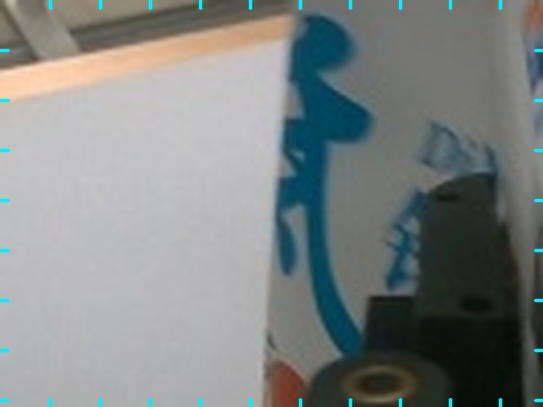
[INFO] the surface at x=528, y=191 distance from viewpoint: 0.10 m
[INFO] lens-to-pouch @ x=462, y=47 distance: 0.11 m
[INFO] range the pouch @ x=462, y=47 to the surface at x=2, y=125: 0.23 m
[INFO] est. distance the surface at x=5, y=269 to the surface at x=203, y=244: 0.05 m
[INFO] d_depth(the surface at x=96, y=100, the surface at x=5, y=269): 0.07 m
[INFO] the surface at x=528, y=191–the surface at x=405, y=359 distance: 0.03 m
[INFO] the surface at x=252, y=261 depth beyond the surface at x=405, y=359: 0.18 m
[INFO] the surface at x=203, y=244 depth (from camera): 0.27 m
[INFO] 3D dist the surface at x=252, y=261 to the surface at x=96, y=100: 0.10 m
